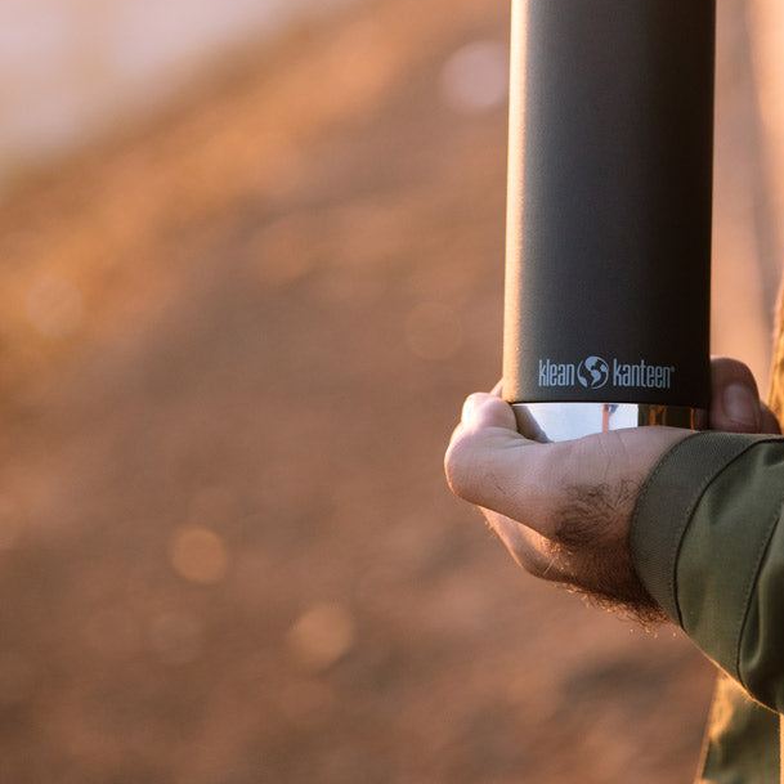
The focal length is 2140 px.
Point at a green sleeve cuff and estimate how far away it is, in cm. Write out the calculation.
Position in the image: (716, 525)
Edges: (677, 621), (751, 437)
Size in the image = √((751 - 677)² + (621 - 437)²) = 198 px
Actual size ≈ 6.4 cm
Distance from the camera = focal length × actual size / size in the image = 2140 × 6.4 / 198 = 69.2 cm
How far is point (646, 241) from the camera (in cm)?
75.8
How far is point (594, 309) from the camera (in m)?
0.751
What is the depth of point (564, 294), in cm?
75.3
